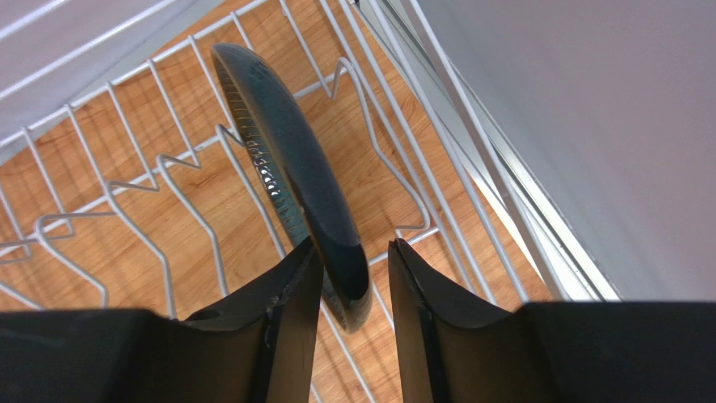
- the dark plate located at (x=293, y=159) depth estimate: 10.5 cm
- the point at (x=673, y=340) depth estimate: 3.2 cm
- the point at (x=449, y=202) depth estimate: 23.8 cm
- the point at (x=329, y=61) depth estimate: 23.7 cm
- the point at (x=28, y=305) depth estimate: 24.6 cm
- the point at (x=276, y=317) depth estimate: 7.1 cm
